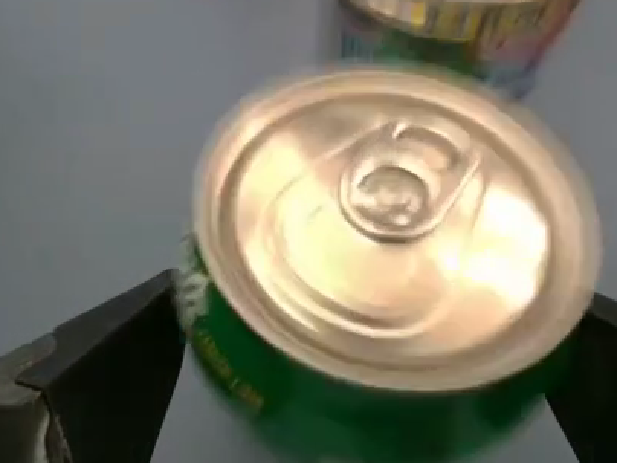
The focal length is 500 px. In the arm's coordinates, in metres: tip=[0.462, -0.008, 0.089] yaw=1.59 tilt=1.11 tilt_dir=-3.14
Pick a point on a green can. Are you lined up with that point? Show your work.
Green can: at (393, 295)
Where the gripper would land if it went straight down: (350, 293)
Offset right in the image ≈ 0.001 m
Offset up in the image ≈ -0.024 m
Image right, in the arm's axes = (cos(yaw), sin(yaw)) = (cos(1.59), sin(1.59)) = (-0.019, 1.000)
Image up, in the arm's axes = (-sin(yaw), cos(yaw)) = (-1.000, -0.019)
Move = offset right × image right + offset up × image up = 0.001 × (-0.019, 1.000) + (-0.024) × (-1.000, -0.019) = (0.024, 0.001) m
Target = tip + move = (0.462, -0.008) + (0.024, 0.001) = (0.486, -0.007) m
Length of the move = √(0.024² + 0.001²) = 0.024 m
Lined up (within 0.02 m)? 0.024 ≥ 0.02, so no
